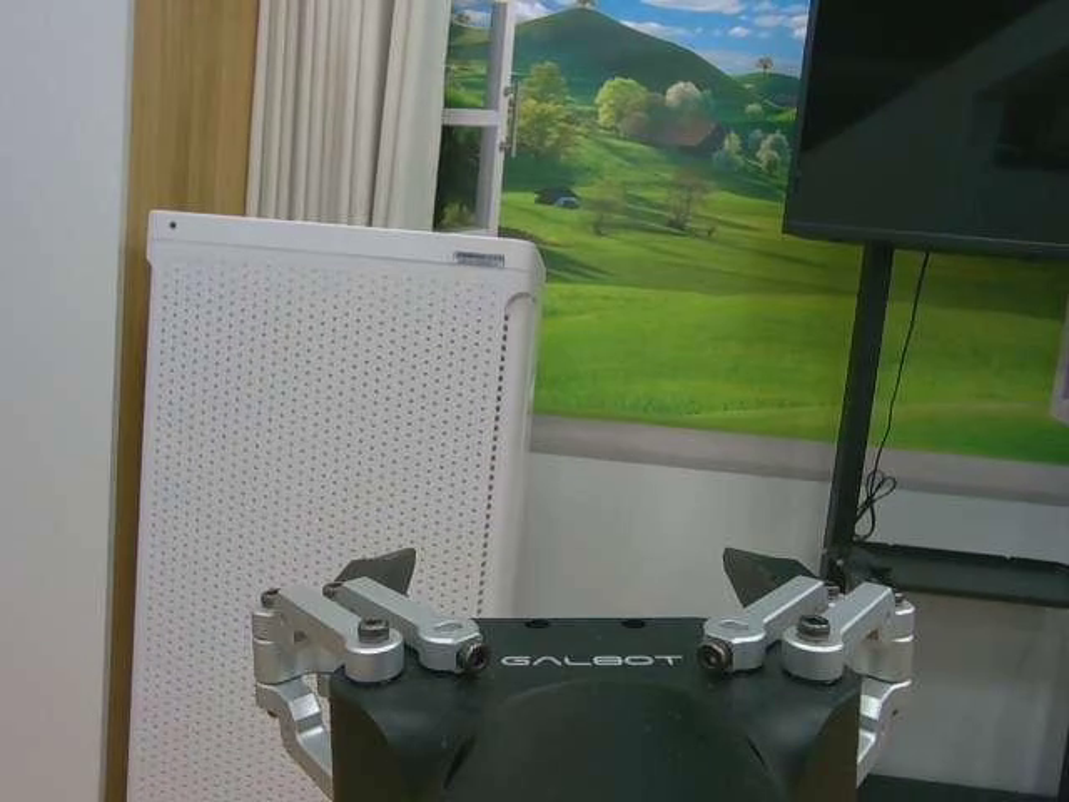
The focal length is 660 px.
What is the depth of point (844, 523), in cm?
124.0
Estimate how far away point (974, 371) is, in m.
1.324
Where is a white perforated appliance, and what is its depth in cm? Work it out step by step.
Location: (339, 388)
Edges: (140, 506), (519, 521)
Span in pixels = √((519 − 140)² + (521 − 506)²) = 379 px
Real span ≈ 56.2 cm
Depth = focal length × real span ÷ span in pixels = 660 × 56.2 ÷ 379 = 97.9 cm
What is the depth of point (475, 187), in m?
1.392
